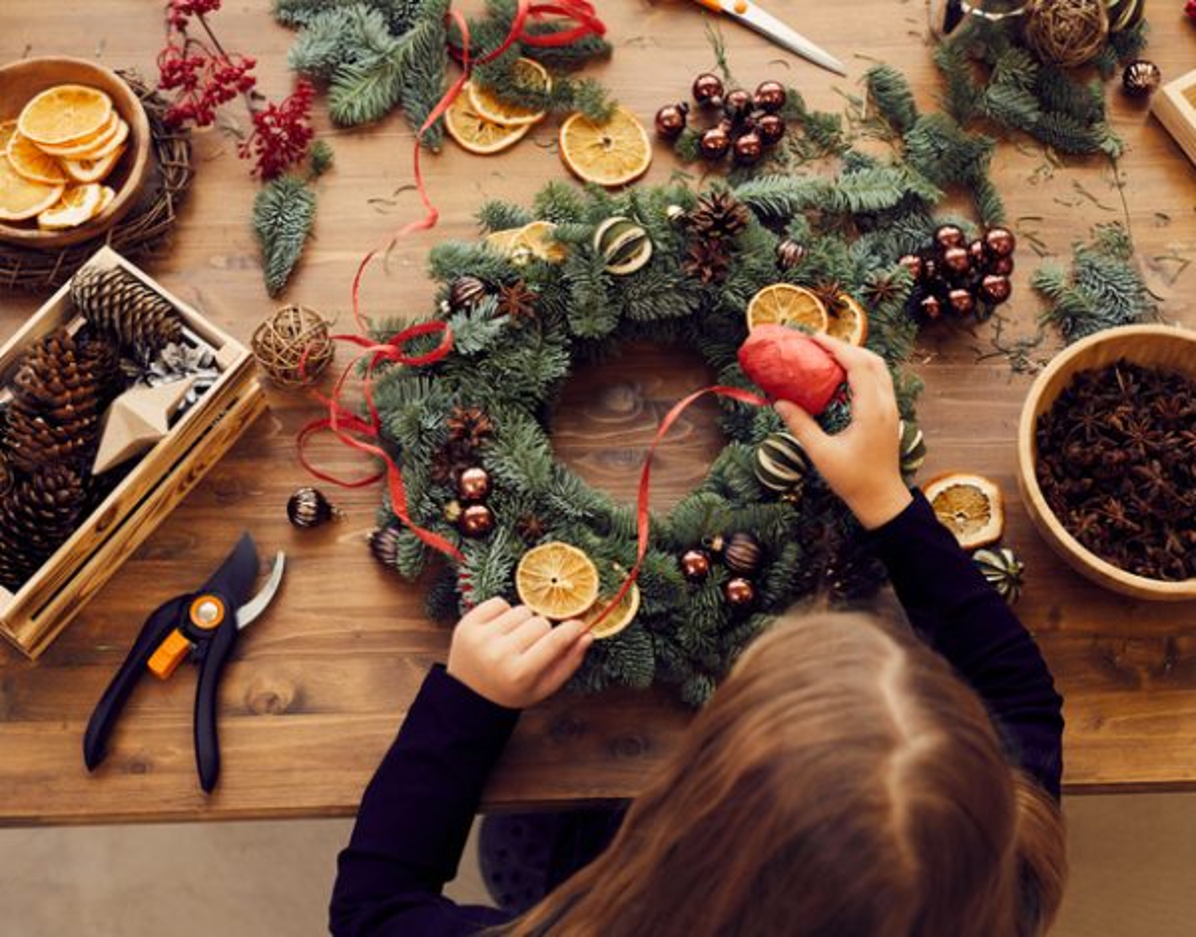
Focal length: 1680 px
the pine cone at (126, 310) length (centimeters) = 8.4
breadth of the pine cone at (126, 310) (centimeters) = 4.3
the christmas wreath at (652, 298) physical width (centimeters) = 36.8
